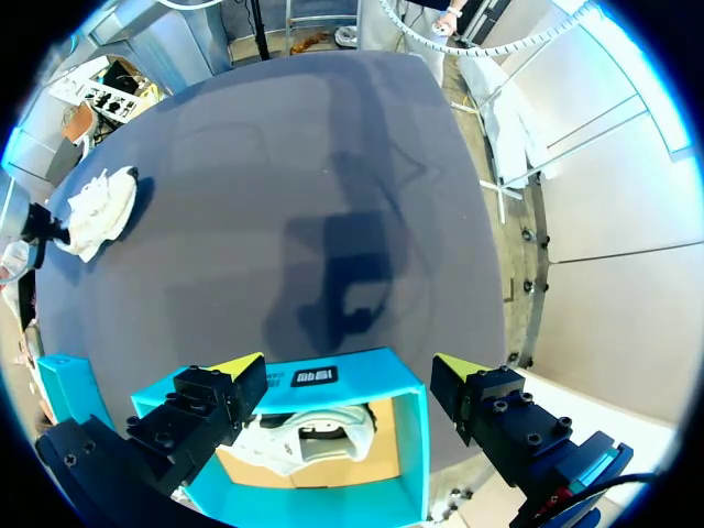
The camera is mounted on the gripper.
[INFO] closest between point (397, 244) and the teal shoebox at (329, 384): The teal shoebox at (329, 384).
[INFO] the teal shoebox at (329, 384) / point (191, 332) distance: 26 centimeters.
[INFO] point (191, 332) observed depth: 31 centimeters.
